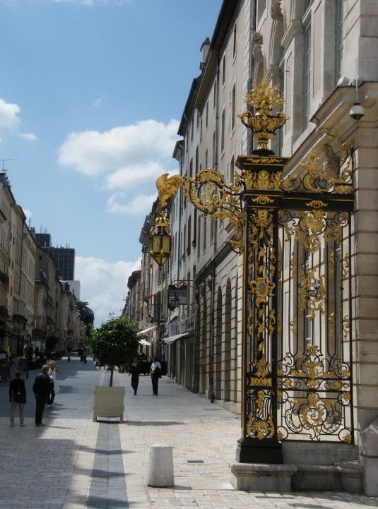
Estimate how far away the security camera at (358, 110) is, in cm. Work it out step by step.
Edge pixels: (356, 102), (356, 120)
Real size ≈ 24.0 cm
Apparent size = 120 - 102 = 18 px
Focal length ≈ 810 px
Distance from the camera = focal length * real size / apparent size = 810 * 24.0 / 18 = 1080.0 cm
